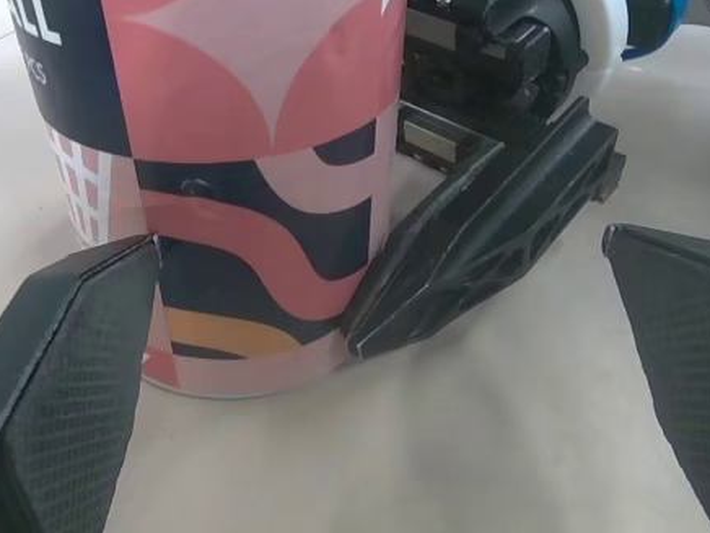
**Question:** Quick one: depth of the tube at (232, 87)?
**Answer:** 8.6 centimetres, roughly.

**Question:** How far from the camera would you say the point at (546, 136) is?
**Answer:** It's 13.8 centimetres away.

**Question:** Estimate the distance from the camera to the point at (479, 281).
**Answer:** Its depth is about 12.7 centimetres.

**Question:** Tell me which of the point at (319, 370) and the point at (41, 20) is more distant from the lens.
**Answer:** The point at (319, 370) lies farther out.

**Question:** What depth does the camera see the point at (310, 181) at?
**Answer:** The depth is 10.1 centimetres.

**Question:** depth of the point at (249, 356)
**Answer:** Estimated at 12.0 centimetres.

**Question:** Tell me the distance from the viewpoint to the point at (466, 224).
**Answer:** Around 12.3 centimetres.

**Question:** distance between the tube at (232, 87) and the point at (41, 20)?
**Answer:** approx 2.9 centimetres

